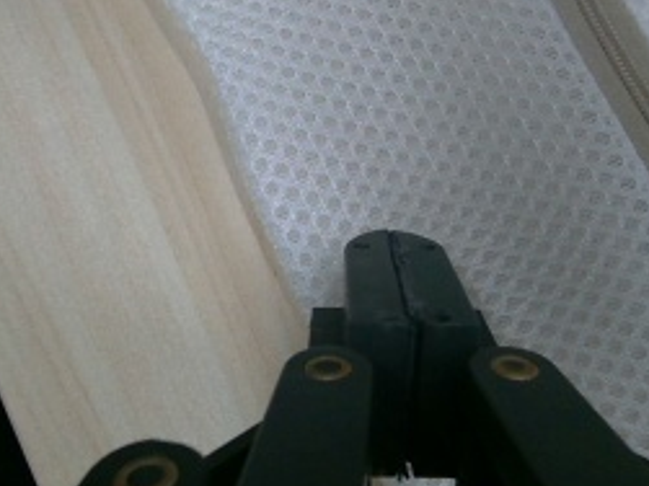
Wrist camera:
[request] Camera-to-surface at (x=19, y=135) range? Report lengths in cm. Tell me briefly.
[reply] Maybe 11.9 centimetres.
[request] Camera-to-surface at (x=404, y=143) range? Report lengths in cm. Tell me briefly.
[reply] Maybe 11.5 centimetres.
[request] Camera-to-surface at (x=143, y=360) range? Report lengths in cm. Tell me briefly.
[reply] Maybe 11.1 centimetres.
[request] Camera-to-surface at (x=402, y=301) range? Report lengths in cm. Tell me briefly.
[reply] Maybe 7.4 centimetres.
